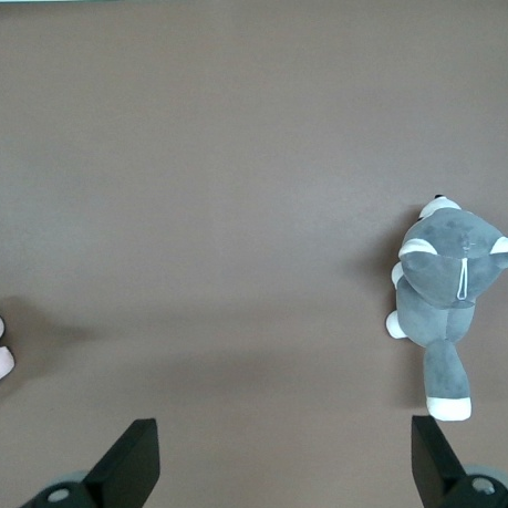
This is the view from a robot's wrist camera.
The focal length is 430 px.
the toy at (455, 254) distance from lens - 46.3cm
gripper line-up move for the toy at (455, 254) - Right: 16.7cm, up: 3.9cm
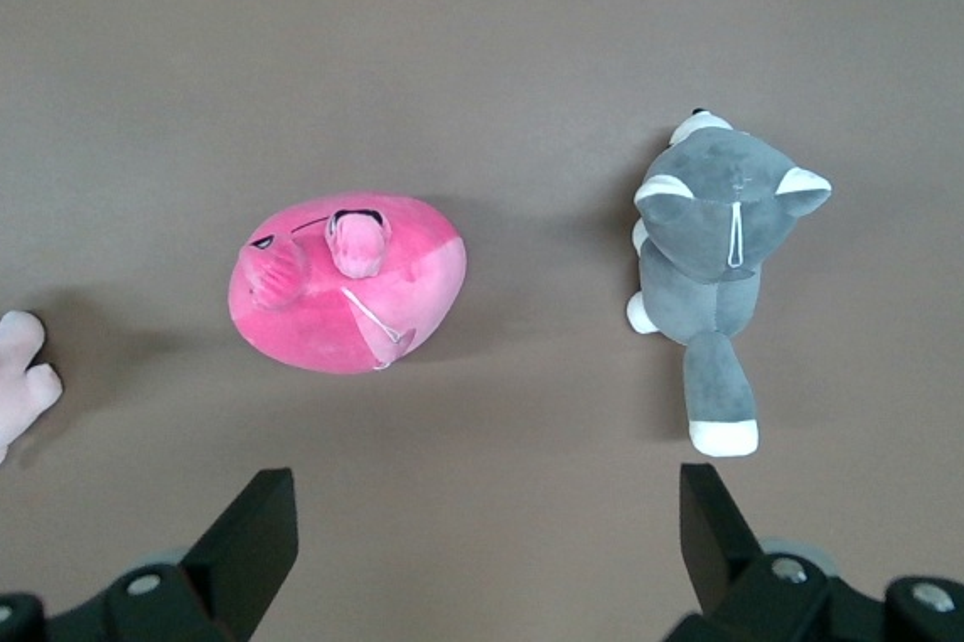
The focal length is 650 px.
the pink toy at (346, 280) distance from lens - 45.4cm
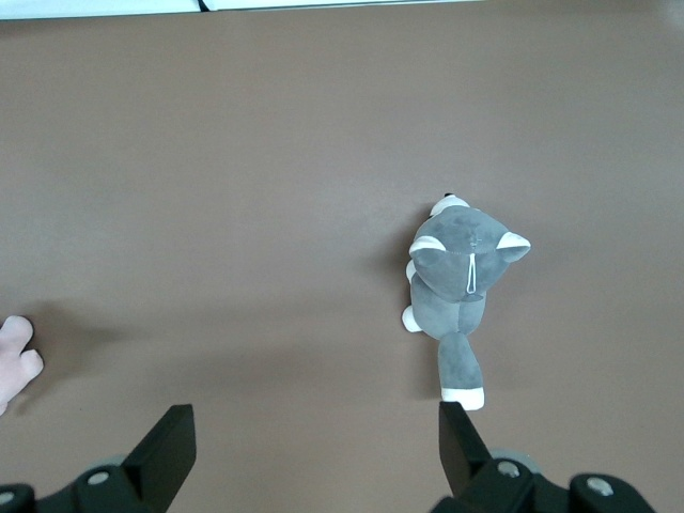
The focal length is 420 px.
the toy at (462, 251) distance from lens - 46.7cm
